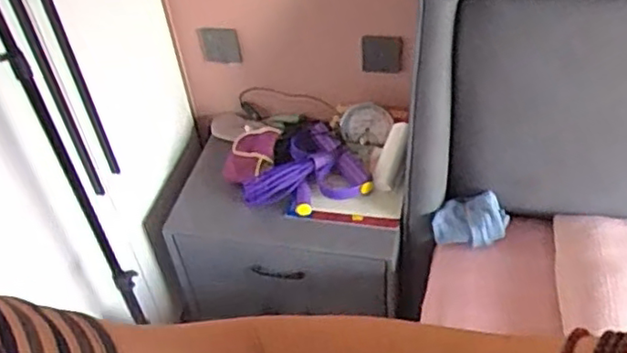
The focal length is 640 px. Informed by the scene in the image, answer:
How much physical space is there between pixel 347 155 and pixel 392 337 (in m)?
1.166

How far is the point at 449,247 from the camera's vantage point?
133.7 centimetres

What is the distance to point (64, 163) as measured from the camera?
3.284 feet

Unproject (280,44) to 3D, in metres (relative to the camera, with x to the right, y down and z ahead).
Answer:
(-0.083, -0.331, 1.611)

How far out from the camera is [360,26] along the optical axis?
1495 mm

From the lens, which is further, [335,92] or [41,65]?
[335,92]

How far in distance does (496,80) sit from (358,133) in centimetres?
42.2

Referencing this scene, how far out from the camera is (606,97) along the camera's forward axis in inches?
46.98

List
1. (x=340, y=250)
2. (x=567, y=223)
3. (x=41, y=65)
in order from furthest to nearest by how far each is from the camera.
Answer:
(x=340, y=250), (x=567, y=223), (x=41, y=65)

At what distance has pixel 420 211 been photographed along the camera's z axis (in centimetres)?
138.8

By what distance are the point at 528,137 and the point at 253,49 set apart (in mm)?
745

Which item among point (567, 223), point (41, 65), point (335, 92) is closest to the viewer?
point (41, 65)

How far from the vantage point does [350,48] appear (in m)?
1.562

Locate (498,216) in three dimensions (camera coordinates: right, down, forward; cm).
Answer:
(37.1, 7.9, 128.9)

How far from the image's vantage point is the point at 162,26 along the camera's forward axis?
159.3 cm

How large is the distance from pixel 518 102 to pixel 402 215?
345mm

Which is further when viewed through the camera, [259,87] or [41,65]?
[259,87]

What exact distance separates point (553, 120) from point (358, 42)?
50.2 cm

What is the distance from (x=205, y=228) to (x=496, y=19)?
2.492ft

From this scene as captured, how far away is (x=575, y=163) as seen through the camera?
1246 millimetres

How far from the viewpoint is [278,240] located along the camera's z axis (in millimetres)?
1421

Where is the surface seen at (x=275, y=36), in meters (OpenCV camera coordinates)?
(-0.096, -0.350, 1.603)

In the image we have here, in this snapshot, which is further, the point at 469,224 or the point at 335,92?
the point at 335,92
